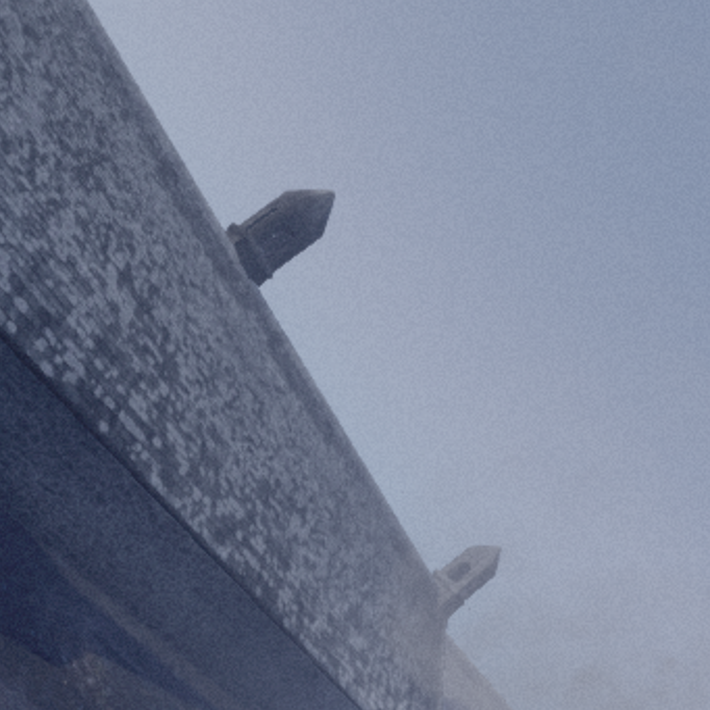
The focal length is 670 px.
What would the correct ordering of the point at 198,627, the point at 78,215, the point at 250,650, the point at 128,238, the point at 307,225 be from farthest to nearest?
the point at 307,225 > the point at 250,650 > the point at 198,627 > the point at 128,238 > the point at 78,215

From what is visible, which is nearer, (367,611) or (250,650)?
(250,650)

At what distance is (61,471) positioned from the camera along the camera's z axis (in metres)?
15.0

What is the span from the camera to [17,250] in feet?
45.1

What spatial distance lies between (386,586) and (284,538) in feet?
30.3

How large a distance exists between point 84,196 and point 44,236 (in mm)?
1940

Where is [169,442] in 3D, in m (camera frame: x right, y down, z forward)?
(-5.01, 2.37, 17.27)

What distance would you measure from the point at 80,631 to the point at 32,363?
6.01 m

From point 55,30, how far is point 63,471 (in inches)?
424

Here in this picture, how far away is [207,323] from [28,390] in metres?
7.06

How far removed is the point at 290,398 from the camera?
80.5 feet

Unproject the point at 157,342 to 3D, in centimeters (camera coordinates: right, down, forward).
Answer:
(-541, -30, 1763)

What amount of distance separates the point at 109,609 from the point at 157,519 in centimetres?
262

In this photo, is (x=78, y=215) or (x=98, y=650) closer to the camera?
(x=98, y=650)

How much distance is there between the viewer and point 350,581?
85.4ft

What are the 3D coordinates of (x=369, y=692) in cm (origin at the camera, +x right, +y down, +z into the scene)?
(50, 1356, 2595)

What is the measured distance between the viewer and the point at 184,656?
1942cm

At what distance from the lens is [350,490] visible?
27.9 metres

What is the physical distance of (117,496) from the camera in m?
16.1

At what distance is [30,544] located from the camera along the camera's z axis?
14627mm

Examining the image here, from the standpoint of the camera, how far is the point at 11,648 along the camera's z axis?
1071 centimetres

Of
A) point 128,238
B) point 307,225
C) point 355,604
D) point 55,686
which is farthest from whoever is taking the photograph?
point 355,604

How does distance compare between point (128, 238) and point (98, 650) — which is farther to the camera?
point (128, 238)
